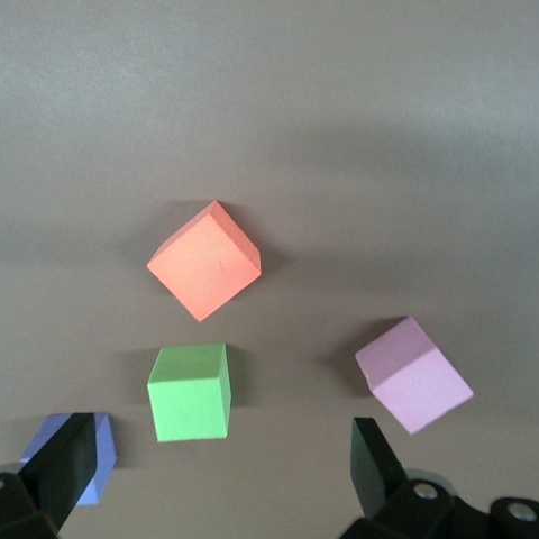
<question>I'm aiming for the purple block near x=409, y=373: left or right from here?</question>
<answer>right</answer>
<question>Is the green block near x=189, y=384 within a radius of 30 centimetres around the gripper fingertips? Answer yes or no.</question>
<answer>Yes.</answer>
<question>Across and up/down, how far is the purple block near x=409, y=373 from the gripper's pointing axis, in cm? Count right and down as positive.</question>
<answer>13.8, 3.4</answer>
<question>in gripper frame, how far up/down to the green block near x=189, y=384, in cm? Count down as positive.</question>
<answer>4.5</answer>
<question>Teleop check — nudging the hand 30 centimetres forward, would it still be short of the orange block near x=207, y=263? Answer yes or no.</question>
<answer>No.</answer>
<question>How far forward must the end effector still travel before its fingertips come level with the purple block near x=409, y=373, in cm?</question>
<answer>18.5</answer>
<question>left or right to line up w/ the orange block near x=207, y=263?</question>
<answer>left</answer>
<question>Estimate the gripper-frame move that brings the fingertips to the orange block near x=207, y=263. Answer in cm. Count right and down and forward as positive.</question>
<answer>-2.3, -5.6, 16.2</answer>
